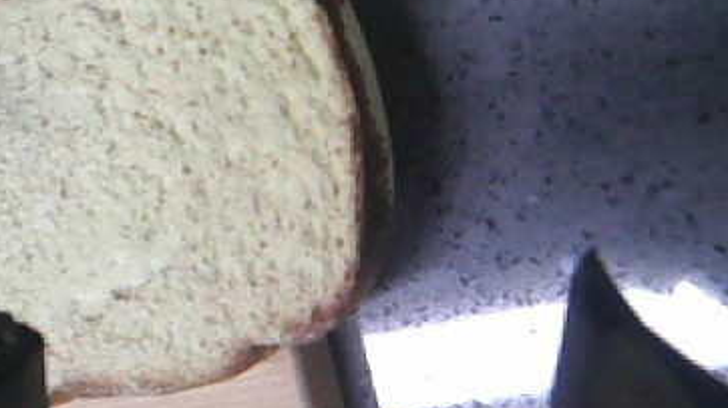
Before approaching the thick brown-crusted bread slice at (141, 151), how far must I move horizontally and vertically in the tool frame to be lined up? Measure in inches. 1.4 to the left, 0.9 down
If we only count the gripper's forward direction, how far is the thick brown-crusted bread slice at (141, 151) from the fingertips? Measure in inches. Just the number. 4.7
